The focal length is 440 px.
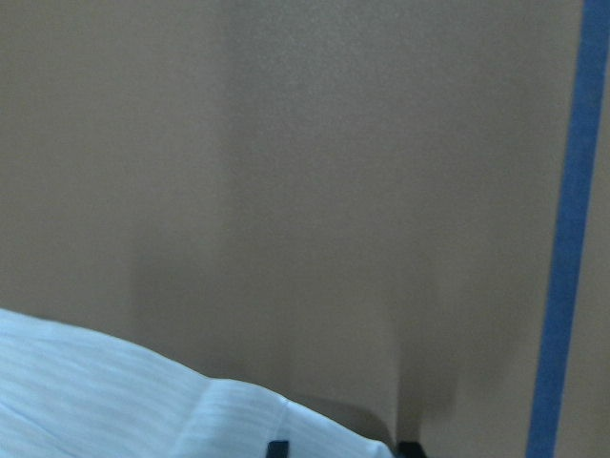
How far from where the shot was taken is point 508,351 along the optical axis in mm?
152

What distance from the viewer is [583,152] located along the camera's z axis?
0.15m

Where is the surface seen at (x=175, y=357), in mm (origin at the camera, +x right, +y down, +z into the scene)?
(-46, 45, 154)

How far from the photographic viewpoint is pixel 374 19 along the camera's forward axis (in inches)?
5.67

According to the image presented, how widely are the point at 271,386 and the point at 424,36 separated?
129mm

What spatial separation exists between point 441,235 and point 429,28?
68mm

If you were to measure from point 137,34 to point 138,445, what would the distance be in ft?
0.45

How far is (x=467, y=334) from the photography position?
15.2cm

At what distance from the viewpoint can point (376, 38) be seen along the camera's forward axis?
0.474 feet

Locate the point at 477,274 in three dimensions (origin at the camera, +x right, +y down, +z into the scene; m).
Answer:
(0.058, 0.016, 0.150)

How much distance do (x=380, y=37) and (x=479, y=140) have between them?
0.155 feet

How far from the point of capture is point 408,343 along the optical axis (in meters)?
0.15

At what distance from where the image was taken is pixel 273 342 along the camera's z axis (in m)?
0.15

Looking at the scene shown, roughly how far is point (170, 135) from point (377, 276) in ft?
0.28

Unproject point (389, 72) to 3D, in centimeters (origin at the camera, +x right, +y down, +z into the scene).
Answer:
(2.7, -5.1, 14.5)

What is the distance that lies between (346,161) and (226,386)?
86 mm

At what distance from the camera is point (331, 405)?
15.4 cm

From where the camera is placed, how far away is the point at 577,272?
5.89 inches
